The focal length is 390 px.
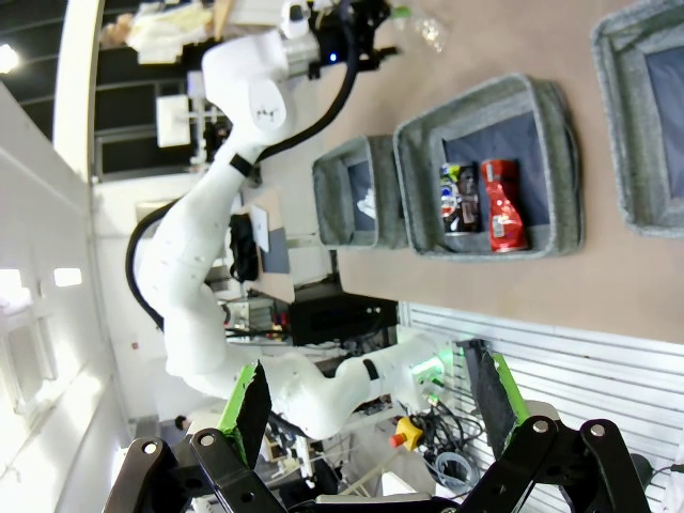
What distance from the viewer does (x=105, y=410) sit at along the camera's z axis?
3.990 m

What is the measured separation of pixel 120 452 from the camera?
13.046ft

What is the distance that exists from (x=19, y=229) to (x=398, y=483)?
10.356ft

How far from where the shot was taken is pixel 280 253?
2.013 m

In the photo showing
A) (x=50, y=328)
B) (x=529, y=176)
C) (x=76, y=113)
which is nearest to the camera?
(x=529, y=176)

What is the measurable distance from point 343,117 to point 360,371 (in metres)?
0.622

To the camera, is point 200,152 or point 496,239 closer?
point 496,239

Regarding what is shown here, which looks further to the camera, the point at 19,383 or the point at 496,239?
the point at 19,383

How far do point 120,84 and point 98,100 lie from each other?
0.440m

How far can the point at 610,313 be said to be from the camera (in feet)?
1.301

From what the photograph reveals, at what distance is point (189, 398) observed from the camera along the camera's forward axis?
19.548ft

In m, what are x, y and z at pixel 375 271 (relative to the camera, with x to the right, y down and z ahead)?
(0.084, 0.012, 0.914)

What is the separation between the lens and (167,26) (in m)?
2.585

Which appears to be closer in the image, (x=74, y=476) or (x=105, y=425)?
(x=74, y=476)

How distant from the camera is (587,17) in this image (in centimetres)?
33.7

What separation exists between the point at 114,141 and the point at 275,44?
19.959 ft

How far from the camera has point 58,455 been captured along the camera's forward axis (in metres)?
2.130

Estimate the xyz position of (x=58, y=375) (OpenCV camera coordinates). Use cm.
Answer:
(-237.8, 91.8, 261.3)

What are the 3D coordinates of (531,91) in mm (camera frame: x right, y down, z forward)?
(216, -198, 374)

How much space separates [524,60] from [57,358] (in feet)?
12.293

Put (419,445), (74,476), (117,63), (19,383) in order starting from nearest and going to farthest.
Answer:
(419,445) → (19,383) → (74,476) → (117,63)

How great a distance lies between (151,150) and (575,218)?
6.362 metres

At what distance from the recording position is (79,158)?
4725 millimetres
